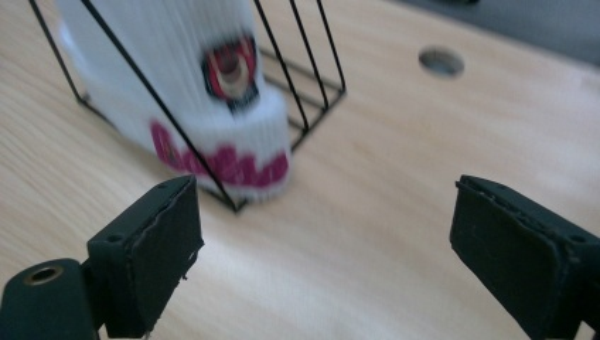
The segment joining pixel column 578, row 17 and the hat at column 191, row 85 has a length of 80.3 inches.
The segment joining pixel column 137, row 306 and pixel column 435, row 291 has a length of 7.4 inches.
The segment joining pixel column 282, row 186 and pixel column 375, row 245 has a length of 3.2 inches.
